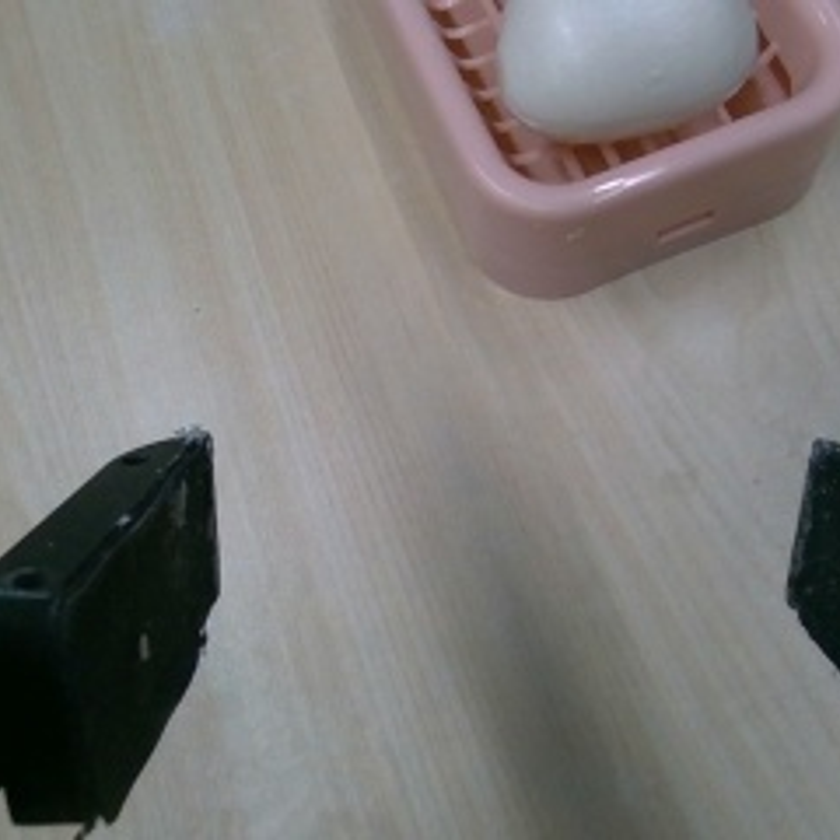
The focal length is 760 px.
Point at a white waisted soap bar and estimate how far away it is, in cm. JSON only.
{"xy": [614, 64], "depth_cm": 14.2}
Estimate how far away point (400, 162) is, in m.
0.19
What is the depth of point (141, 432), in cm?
17.9
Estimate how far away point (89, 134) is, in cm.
20.4
